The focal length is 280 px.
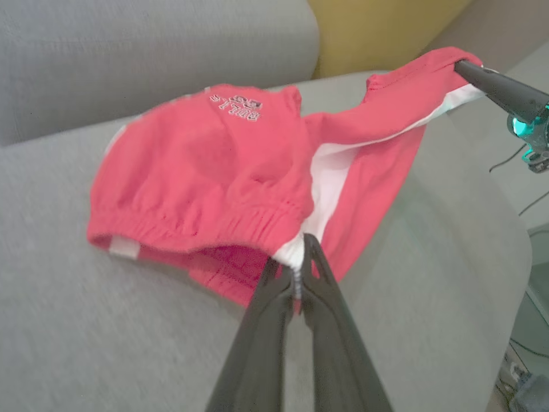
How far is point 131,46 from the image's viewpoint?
36.6 centimetres

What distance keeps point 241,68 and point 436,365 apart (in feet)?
1.687

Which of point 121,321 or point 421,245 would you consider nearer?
point 121,321

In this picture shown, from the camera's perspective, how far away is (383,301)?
0.278 m

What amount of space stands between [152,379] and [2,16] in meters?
0.393

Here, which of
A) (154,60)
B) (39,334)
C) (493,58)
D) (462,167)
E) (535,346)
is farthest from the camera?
(535,346)

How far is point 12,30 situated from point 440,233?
0.560 meters

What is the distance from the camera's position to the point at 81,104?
36.3 centimetres

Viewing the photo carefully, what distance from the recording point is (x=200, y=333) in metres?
0.202

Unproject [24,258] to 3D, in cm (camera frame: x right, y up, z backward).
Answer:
(-16.5, -3.5, -18.8)

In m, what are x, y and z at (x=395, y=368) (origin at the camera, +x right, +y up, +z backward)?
(0.117, -0.157, -0.253)

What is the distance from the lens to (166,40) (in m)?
0.390

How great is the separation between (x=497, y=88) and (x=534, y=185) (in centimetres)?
77.0

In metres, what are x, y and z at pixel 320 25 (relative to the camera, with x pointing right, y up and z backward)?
(0.101, 0.396, -0.614)

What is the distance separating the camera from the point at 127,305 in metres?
0.195

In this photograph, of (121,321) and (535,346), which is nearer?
(121,321)

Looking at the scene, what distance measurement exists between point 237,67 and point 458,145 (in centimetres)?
44.9

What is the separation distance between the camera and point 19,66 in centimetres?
31.4

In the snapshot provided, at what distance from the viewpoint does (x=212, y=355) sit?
0.198 metres

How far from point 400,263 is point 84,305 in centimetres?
29.9

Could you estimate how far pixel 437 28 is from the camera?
63.5 centimetres

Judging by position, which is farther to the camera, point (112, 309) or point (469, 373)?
point (469, 373)

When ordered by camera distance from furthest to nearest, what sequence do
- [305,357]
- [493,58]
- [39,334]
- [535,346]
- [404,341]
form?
[535,346], [493,58], [404,341], [305,357], [39,334]
